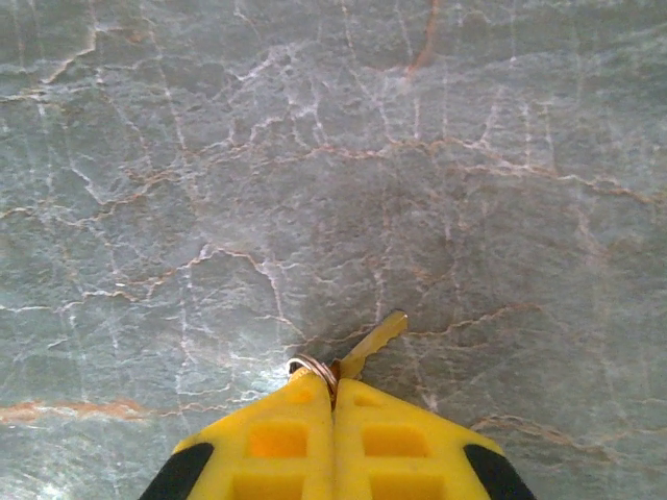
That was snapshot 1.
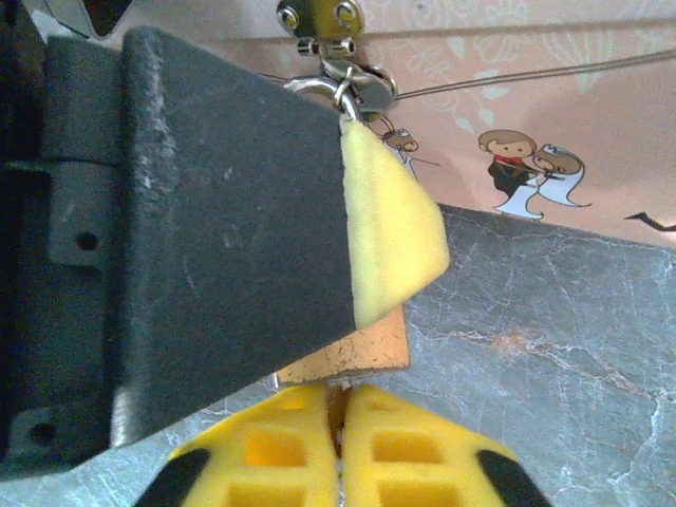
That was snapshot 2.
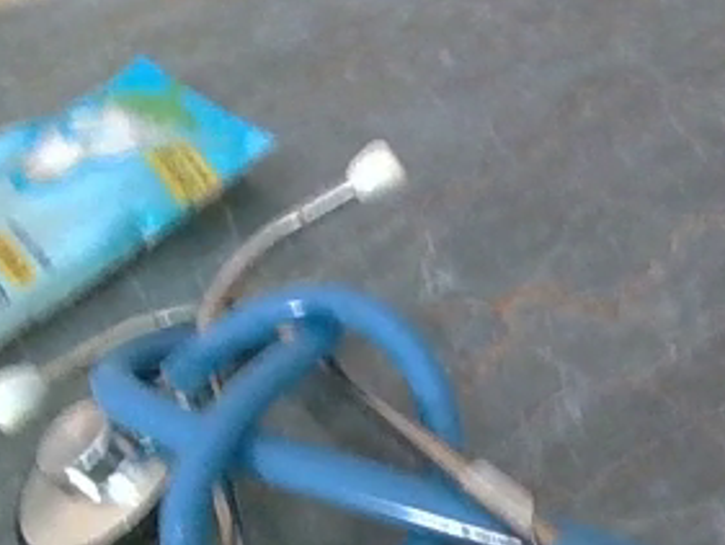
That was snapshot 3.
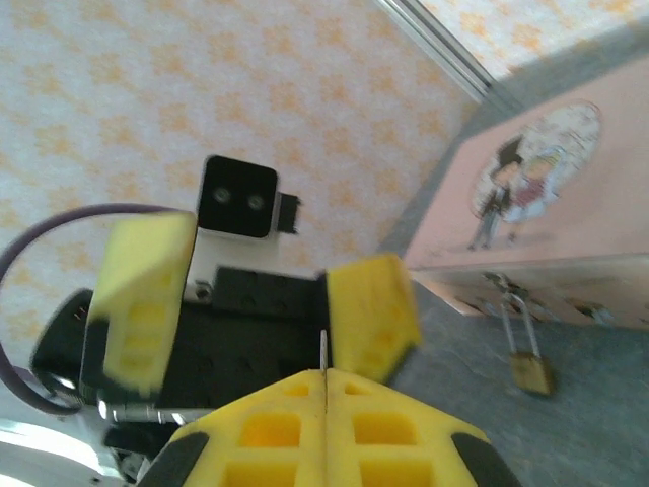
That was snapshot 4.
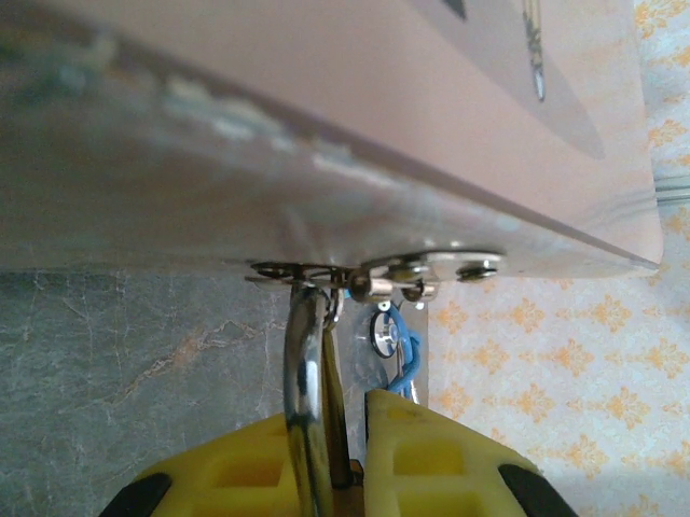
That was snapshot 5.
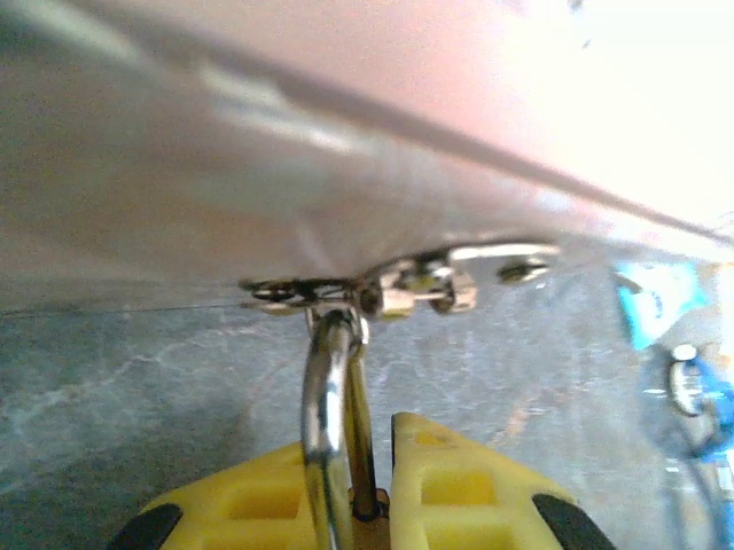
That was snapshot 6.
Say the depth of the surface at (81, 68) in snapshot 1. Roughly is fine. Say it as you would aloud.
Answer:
Ten centimetres
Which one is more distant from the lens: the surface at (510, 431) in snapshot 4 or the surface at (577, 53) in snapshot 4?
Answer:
The surface at (577, 53) in snapshot 4
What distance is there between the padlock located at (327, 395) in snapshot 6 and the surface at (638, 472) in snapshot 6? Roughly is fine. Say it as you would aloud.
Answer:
Thirty centimetres
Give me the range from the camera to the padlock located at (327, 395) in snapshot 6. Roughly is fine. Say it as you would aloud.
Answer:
Six centimetres
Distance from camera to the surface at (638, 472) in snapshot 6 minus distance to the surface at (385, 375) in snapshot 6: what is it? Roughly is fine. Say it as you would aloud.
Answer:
Fourteen centimetres
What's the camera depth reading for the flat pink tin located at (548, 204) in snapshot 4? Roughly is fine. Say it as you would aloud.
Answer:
Twenty-eight centimetres
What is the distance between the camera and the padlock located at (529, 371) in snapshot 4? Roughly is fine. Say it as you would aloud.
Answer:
Twenty-nine centimetres
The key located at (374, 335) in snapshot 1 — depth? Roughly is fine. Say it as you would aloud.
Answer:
Nine centimetres
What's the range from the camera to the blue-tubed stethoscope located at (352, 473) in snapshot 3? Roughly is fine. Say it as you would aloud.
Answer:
Eighteen centimetres
